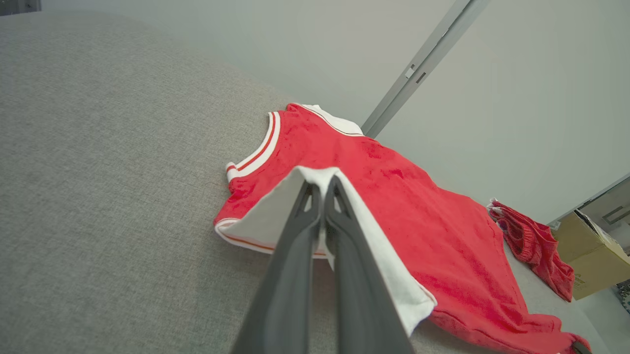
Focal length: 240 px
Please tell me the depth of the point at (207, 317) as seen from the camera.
I'd estimate 13.6 cm.
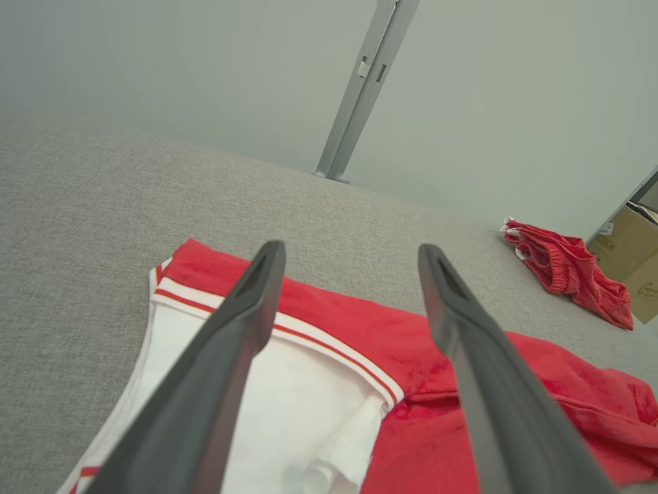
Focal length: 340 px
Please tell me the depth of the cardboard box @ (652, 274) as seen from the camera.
I'd estimate 86.6 cm.
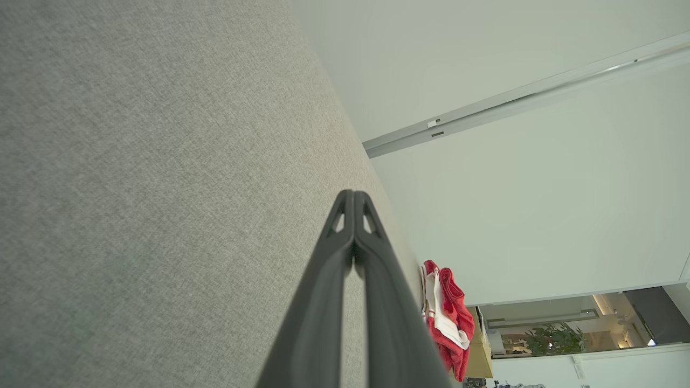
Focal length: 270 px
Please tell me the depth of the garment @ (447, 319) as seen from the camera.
I'd estimate 46.2 cm.
